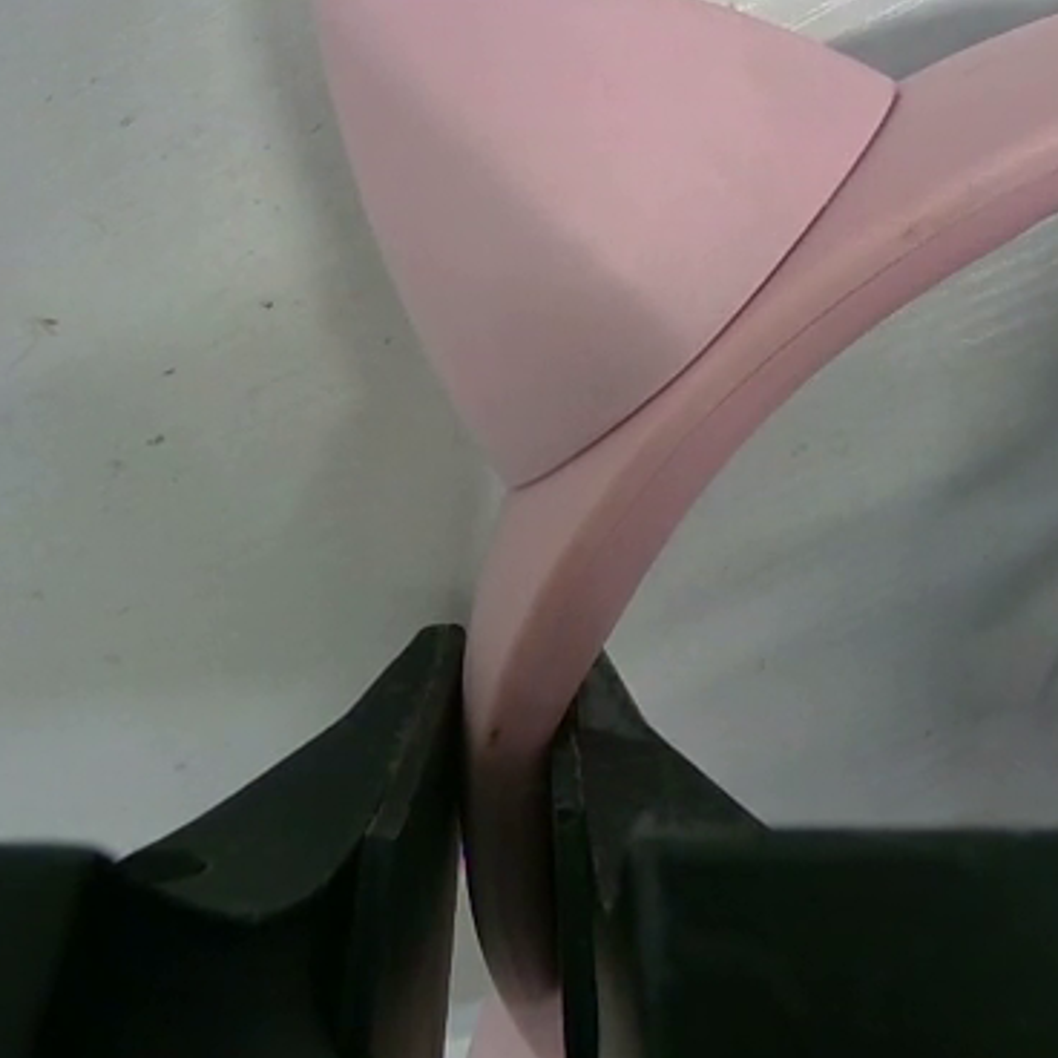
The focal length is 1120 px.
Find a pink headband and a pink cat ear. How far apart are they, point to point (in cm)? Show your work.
Pink headband: pixel (835, 263), depth ~ 9.2 cm
Pink cat ear: pixel (576, 208), depth ~ 9.8 cm
Difference in the image plane ~ 2.2 cm
Depth difference = 9.8 - 9.2 = 0.6 cm
Distance = sqrt(difference in the image plane**2 + depth difference**2) = sqrt(2.2**2 + 0.6**2) = 2.3 cm
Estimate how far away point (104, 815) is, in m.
0.164
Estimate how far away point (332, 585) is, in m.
0.149
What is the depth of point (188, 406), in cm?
13.3
